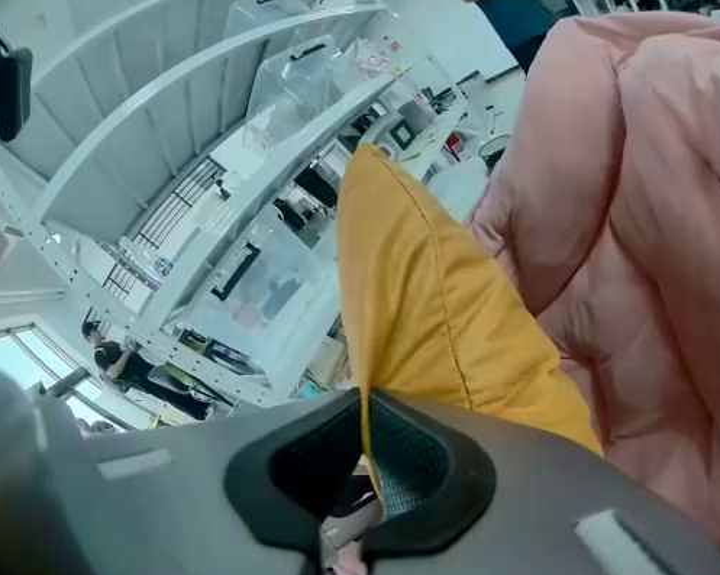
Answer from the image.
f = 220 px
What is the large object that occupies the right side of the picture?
It is a puffy, padded pink textile item.
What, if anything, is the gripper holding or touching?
The gripper is holding a piece of yellow-orange fabric with a visible seam.
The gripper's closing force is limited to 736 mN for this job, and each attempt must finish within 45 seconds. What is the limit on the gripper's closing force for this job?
The gripper's closing force is limited to 736 mN.
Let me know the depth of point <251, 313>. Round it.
62 centimeters
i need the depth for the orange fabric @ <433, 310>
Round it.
12 centimeters
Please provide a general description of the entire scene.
A gripper in the foreground holds a yellow-orange piece of fabric, with a puffy pink textile beside it. Behind them stands a white metal shelving unit holding clear plastic containers, and the view appears tilted. A person in dark clothing is visible in the background of a bright room with windows.
